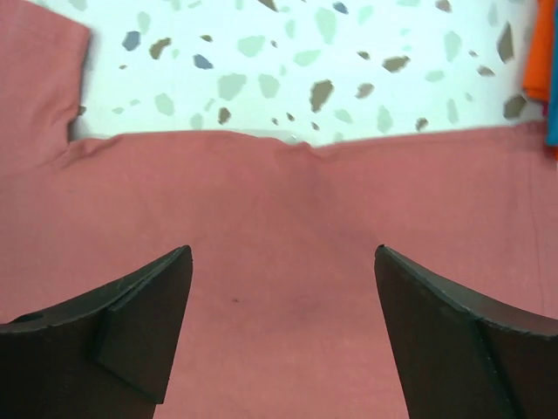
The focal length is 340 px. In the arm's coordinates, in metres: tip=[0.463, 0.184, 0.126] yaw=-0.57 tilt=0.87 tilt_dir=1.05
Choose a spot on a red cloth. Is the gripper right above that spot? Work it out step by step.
Red cloth: pixel (283, 223)
Going straight down, the gripper lands at: (292, 237)
Error right in the picture ≈ -0.007 m
Error up in the picture ≈ 0.011 m
Picture right, in the arm's axes = (cos(yaw), sin(yaw)) = (cos(-0.57), sin(-0.57)) = (0.842, -0.540)
Picture up, in the arm's axes = (-sin(yaw), cos(yaw)) = (0.540, 0.842)
Move = error right × picture right + error up × picture up = -0.007 × (0.842, -0.540) + 0.011 × (0.540, 0.842) = (0.000, 0.013) m
Goal = tip + move = (0.463, 0.184) + (0.000, 0.013) = (0.463, 0.197) m
Length of the move = √(0.000² + 0.013²) = 0.013 m
Lined up (within 0.02 m)? 0.013 < 0.02, so yes
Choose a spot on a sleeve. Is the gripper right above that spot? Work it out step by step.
Sleeve: pixel (44, 45)
Going straight down, the gripper lands at: (292, 237)
Error right in the picture ≈ -0.188 m
Error up in the picture ≈ 0.145 m
Picture right, in the arm's axes = (cos(yaw), sin(yaw)) = (cos(-0.57), sin(-0.57)) = (0.842, -0.540)
Picture up, in the arm's axes = (-sin(yaw), cos(yaw)) = (0.540, 0.842)
Move = error right × picture right + error up × picture up = -0.188 × (0.842, -0.540) + 0.145 × (0.540, 0.842) = (-0.080, 0.224) m
Goal = tip + move = (0.463, 0.184) + (-0.080, 0.224) = (0.383, 0.408) m
Length of the move = √((-0.080)² + 0.224²) = 0.238 m
Lined up (within 0.02 m)? 0.238 ≥ 0.02, so no
